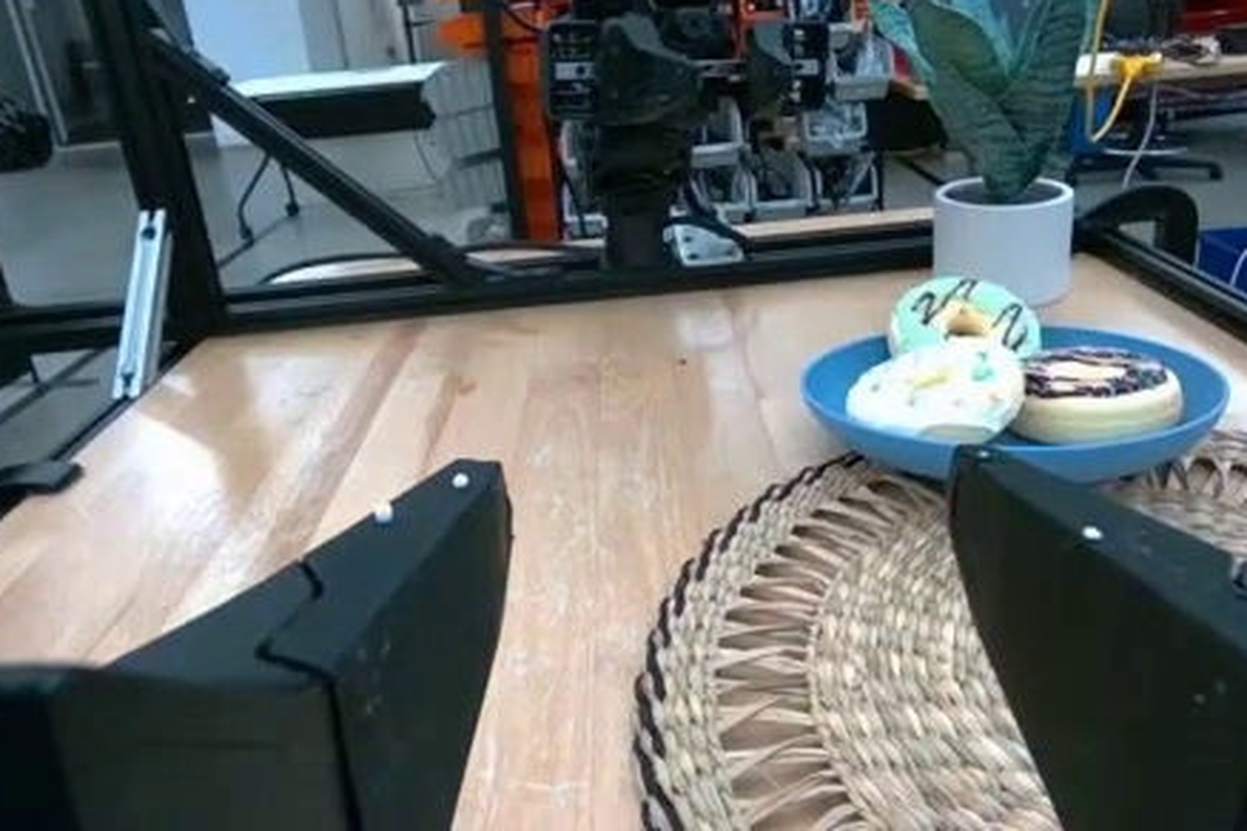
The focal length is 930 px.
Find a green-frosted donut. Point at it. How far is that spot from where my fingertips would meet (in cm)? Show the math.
Where the fingertips would meet: at (735, 482), depth ≈ 10.9 cm
Green-frosted donut: at (955, 305), depth ≈ 51.9 cm
Ahead = object depth - fingertip depth = 51.9 - 10.9 = 41.0 cm
Right of the fingertips ≈ 16.3 cm
Down from the fingertips ≈ -2.9 cm
Distance = √(ahead² + right² + down²) = √(41.0² + 16.3² + (-2.9)²) = 44.2 cm
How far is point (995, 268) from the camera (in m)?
0.62
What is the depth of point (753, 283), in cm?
75.2
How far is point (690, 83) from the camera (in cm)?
52.0
